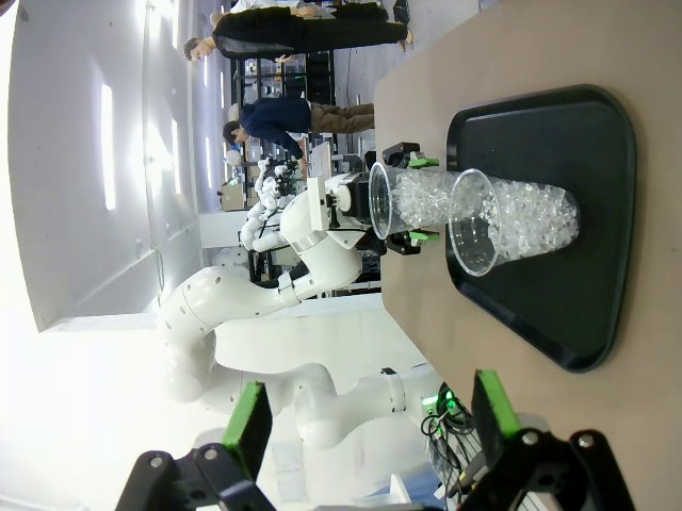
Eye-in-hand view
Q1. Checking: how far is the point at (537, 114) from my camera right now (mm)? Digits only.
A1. 380

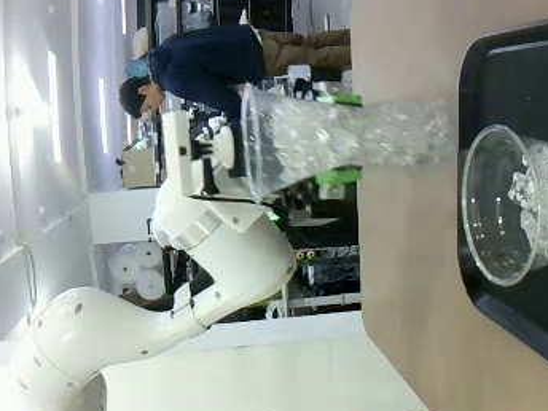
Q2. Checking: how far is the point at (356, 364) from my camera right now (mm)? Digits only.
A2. 1178

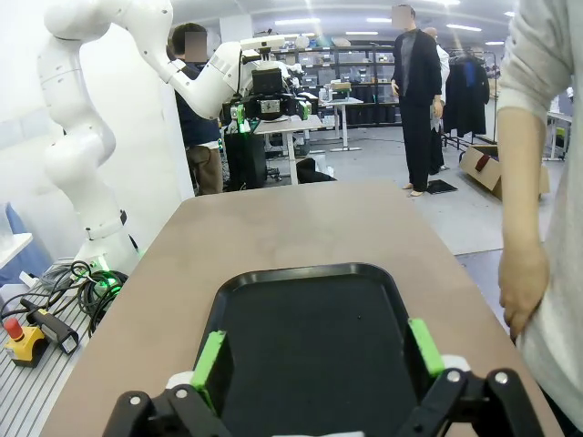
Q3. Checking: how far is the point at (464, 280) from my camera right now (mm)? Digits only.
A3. 418

